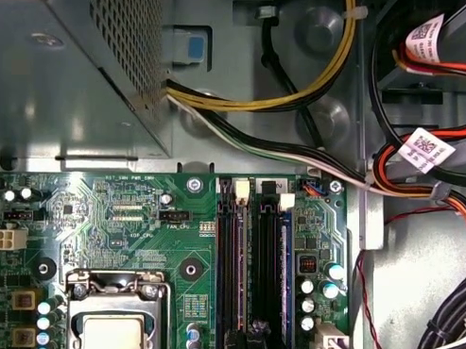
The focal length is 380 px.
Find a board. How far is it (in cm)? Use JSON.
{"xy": [83, 221], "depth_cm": 19.2}
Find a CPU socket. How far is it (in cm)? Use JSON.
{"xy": [119, 308], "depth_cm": 18.5}
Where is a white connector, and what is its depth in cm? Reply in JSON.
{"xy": [327, 334], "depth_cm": 17.1}
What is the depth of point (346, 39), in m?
0.154
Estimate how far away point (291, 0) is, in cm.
21.0
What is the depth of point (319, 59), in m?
0.209
